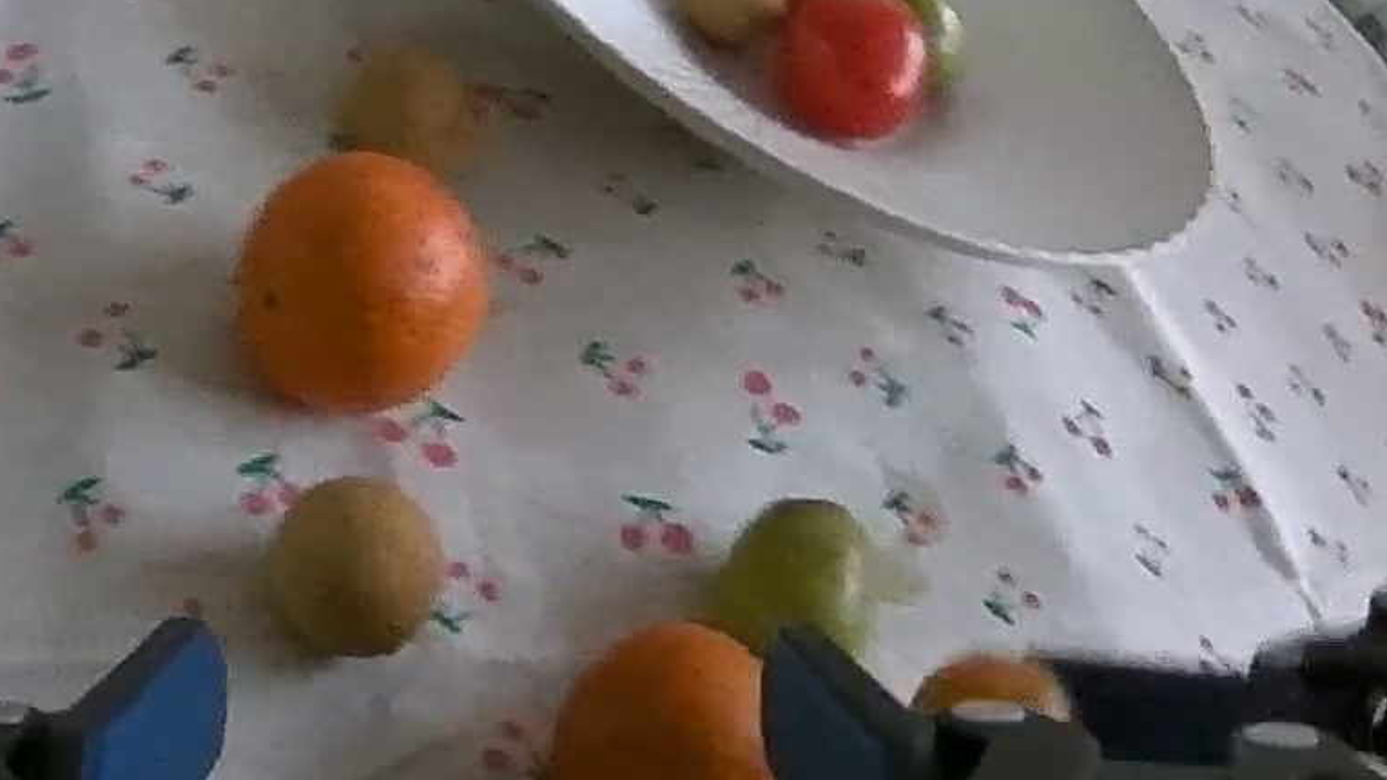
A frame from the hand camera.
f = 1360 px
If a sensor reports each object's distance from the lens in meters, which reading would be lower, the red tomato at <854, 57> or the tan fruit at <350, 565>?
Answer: the tan fruit
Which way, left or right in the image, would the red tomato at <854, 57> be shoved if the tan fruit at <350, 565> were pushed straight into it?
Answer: right
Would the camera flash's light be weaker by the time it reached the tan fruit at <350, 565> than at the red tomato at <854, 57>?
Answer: no
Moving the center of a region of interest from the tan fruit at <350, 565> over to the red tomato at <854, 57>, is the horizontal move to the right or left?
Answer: right
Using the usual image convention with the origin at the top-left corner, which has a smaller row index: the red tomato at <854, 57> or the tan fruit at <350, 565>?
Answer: the red tomato
